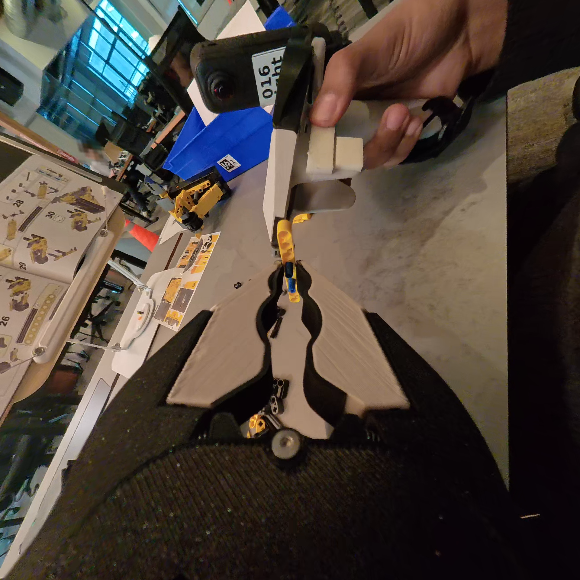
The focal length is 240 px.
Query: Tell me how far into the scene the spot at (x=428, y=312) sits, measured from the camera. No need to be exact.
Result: 17 centimetres
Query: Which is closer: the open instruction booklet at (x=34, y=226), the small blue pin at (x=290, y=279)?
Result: The small blue pin
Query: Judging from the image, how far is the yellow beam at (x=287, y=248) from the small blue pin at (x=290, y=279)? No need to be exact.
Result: 2 centimetres
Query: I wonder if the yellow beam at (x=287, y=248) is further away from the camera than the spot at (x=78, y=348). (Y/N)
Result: N
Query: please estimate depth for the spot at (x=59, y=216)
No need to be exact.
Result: 37 centimetres
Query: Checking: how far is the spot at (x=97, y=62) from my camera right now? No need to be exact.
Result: 486 centimetres
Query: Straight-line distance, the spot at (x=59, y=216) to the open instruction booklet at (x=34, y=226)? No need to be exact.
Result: 3 centimetres
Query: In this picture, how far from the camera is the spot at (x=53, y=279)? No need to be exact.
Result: 36 centimetres
